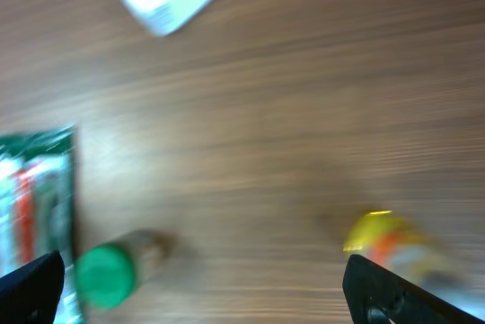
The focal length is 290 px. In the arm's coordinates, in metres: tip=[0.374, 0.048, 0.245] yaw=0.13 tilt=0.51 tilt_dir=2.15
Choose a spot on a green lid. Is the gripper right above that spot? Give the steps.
Green lid: at (105, 274)
Spot straight below the gripper: (255, 196)
Gap right in the image ≈ -0.149 m
Gap up in the image ≈ -0.078 m
Image right, in the arm's axes = (cos(yaw), sin(yaw)) = (cos(0.13), sin(0.13)) = (0.992, 0.130)
Image up, in the arm's axes = (-sin(yaw), cos(yaw)) = (-0.130, 0.992)
Move = gap right × image right + gap up × image up = -0.149 × (0.992, 0.130) + (-0.078) × (-0.130, 0.992) = (-0.138, -0.097) m
New position = tip + move = (0.374, 0.048) + (-0.138, -0.097) = (0.236, -0.049) m
Distance to move = √((-0.138)² + (-0.097)²) = 0.169 m
Lined up (within 0.02 m)? 0.169 ≥ 0.02, so no
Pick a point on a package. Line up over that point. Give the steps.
Package: at (31, 157)
Spot straight below the gripper: (255, 196)
Gap right in the image ≈ -0.318 m
Gap up in the image ≈ 0.049 m
Image right, in the arm's axes = (cos(yaw), sin(yaw)) = (cos(0.13), sin(0.13)) = (0.992, 0.130)
Image up, in the arm's axes = (-sin(yaw), cos(yaw)) = (-0.130, 0.992)
Move = gap right × image right + gap up × image up = -0.318 × (0.992, 0.130) + 0.049 × (-0.130, 0.992) = (-0.322, 0.007) m
New position = tip + move = (0.374, 0.048) + (-0.322, 0.007) = (0.052, 0.055) m
Distance to move = √((-0.322)² + 0.007²) = 0.322 m
Lined up already (within 0.02 m)? 0.322 ≥ 0.02, so no
